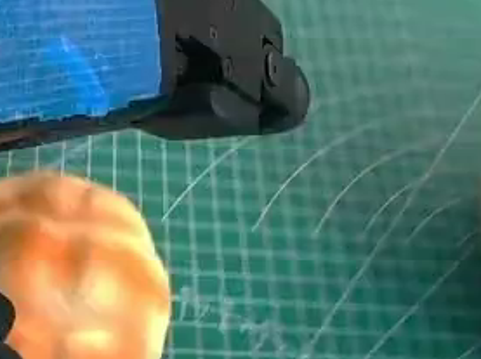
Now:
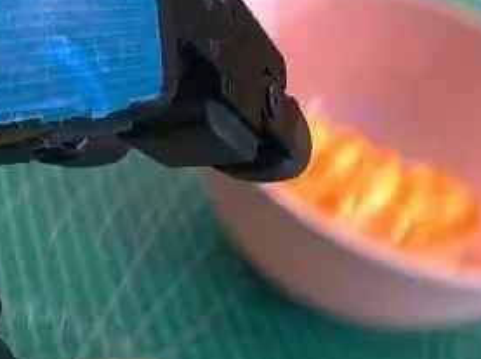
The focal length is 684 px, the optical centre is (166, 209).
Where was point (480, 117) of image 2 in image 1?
out of view
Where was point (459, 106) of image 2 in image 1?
out of view
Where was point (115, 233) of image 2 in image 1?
[335, 231]
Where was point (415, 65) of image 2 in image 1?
out of view
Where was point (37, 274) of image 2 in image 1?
[237, 268]
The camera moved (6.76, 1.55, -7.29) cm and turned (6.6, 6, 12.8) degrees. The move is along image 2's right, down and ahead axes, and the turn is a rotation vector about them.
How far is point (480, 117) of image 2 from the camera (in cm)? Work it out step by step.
Match in image 1: out of view, so can't triangulate
Depth by eye ≈ 35.9 cm
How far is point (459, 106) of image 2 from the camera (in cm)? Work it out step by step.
Match in image 1: out of view, so can't triangulate
Depth by eye ≈ 36.5 cm
